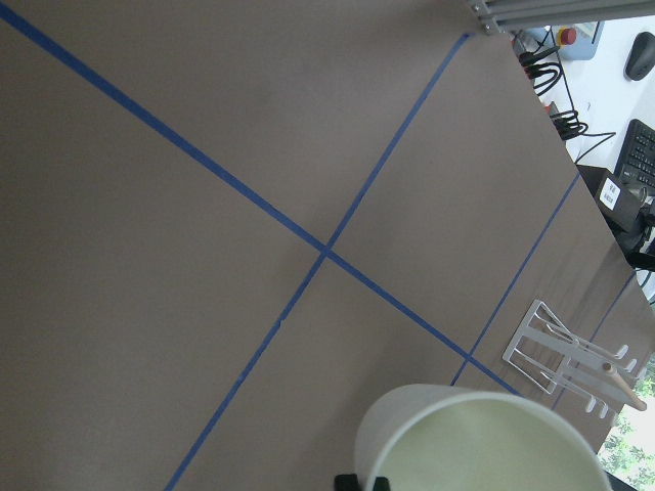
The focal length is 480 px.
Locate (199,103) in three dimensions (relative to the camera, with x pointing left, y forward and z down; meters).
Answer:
(0.123, 0.456, -0.139)

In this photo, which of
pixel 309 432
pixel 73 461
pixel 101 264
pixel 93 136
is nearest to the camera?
pixel 93 136

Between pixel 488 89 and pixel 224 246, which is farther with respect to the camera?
pixel 488 89

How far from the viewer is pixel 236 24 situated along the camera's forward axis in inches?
17.97

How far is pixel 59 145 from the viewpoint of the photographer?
40.0 cm

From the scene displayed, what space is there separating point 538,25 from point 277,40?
1.083 feet

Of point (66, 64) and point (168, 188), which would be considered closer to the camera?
point (66, 64)

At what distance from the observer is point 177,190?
46.5cm

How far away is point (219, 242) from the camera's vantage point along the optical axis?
1.658ft

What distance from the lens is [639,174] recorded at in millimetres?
1193

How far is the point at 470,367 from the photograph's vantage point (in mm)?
841

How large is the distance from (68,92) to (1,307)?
7.53 inches

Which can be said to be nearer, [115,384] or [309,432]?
[115,384]

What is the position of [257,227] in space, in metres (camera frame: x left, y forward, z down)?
(0.078, 0.526, -0.023)

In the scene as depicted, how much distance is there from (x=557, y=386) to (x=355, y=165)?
0.791 meters

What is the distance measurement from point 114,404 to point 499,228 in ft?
2.012

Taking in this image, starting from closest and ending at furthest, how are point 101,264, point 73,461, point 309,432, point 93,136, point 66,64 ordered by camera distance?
point 66,64, point 93,136, point 101,264, point 73,461, point 309,432

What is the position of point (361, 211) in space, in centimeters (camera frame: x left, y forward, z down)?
(-4.3, 60.5, -4.7)

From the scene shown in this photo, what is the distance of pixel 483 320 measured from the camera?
0.825 metres

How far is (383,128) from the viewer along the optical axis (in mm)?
590

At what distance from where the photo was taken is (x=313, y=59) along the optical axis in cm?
51.2

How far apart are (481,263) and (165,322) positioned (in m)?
0.509

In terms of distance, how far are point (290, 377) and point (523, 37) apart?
2.208ft
